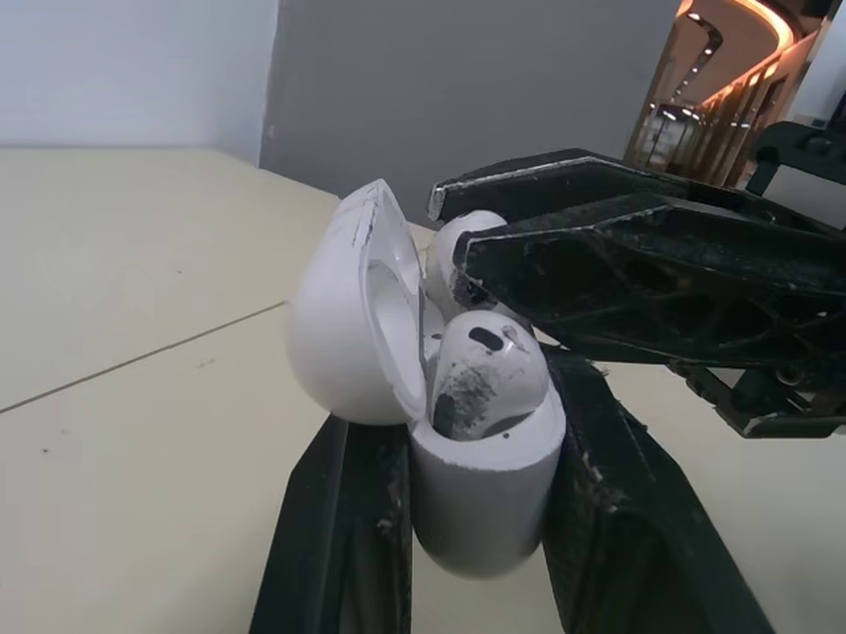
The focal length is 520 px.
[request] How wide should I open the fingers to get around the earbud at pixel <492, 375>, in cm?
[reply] 1.4 centimeters wide.
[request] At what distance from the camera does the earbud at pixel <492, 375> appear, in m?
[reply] 0.064 meters from the camera.
